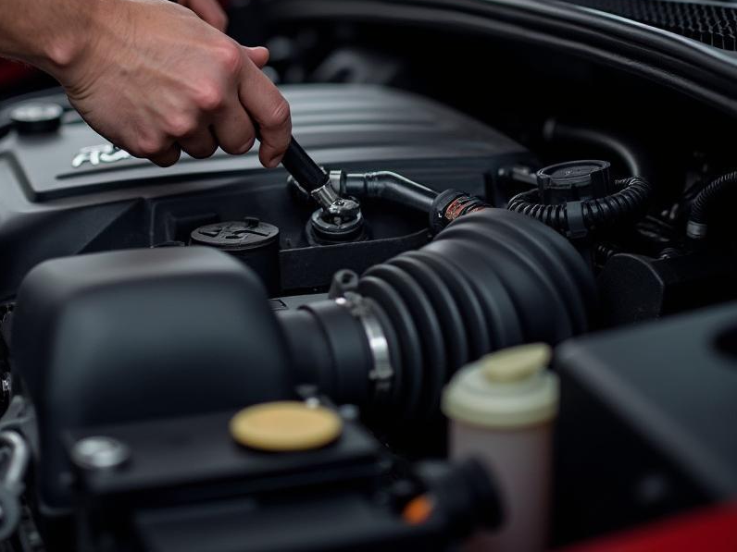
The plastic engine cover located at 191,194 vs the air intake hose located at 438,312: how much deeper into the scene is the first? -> 0.24 meters
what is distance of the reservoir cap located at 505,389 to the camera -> 1.32 meters
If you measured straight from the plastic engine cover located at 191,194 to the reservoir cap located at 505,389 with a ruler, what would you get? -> 0.44 meters
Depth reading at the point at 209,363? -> 1.37 meters
